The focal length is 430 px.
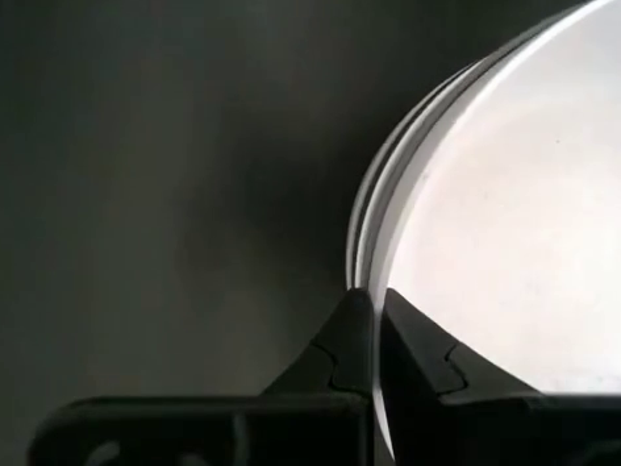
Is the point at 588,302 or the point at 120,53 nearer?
the point at 588,302

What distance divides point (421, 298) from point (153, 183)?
136 millimetres

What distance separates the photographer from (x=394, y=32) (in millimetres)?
196

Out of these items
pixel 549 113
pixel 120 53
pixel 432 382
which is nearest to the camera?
pixel 432 382

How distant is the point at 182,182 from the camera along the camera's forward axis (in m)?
0.199

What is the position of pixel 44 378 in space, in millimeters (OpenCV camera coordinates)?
(-127, 69, 207)

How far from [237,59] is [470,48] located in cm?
11.0

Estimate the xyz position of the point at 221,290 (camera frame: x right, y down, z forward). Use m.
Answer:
(-0.043, 0.028, 0.208)

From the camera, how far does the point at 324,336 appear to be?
7.8 cm

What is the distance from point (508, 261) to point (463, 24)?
0.427 ft

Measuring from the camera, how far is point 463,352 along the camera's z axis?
7.0 cm

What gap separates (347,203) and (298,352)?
7.9 cm

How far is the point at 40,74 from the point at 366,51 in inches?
5.62

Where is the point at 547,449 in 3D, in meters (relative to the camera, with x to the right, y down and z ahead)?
(0.020, 0.019, 0.035)

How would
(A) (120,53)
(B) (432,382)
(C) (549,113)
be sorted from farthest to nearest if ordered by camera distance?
(A) (120,53)
(C) (549,113)
(B) (432,382)

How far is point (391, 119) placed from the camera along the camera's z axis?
0.663ft

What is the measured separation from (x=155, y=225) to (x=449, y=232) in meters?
0.138

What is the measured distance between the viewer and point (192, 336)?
21.1cm

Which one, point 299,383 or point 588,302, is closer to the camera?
point 299,383

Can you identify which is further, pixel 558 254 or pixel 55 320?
pixel 55 320

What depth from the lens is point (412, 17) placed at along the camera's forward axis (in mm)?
196

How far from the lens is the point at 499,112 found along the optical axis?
112 mm

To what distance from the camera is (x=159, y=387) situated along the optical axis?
0.213 m
